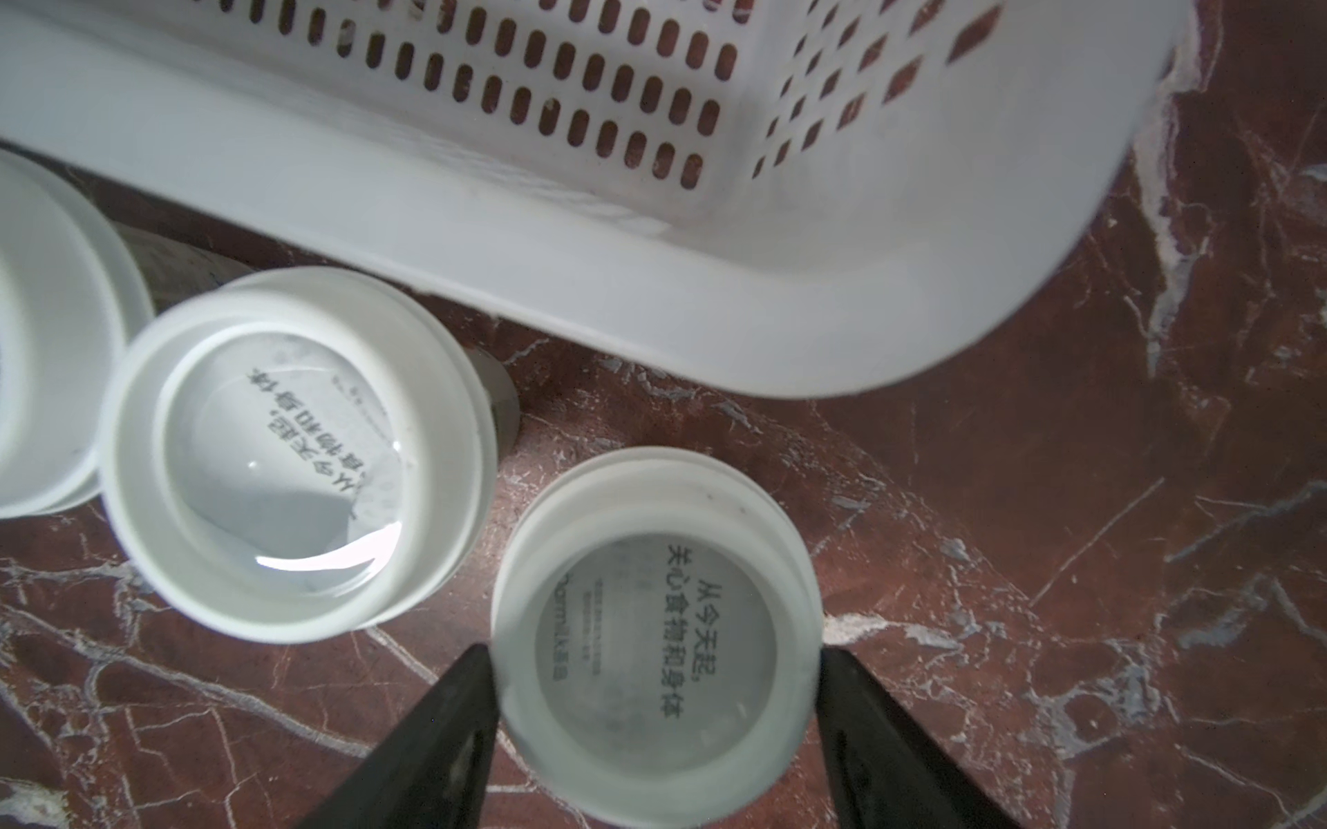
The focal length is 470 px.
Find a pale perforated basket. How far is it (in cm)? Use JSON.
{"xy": [629, 116], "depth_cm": 14.7}
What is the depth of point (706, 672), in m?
0.098
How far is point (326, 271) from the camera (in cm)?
9.4
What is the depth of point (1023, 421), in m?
0.162
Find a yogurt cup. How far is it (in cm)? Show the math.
Location: (656, 594)
Edge pixels: (493, 637), (820, 637)
Size in pixels = 820 − 493 = 327 px
Physical size ≈ 6.5 cm
Depth = focal length × physical size ÷ size in pixels = 470 × 6.5 ÷ 327 = 9.3 cm
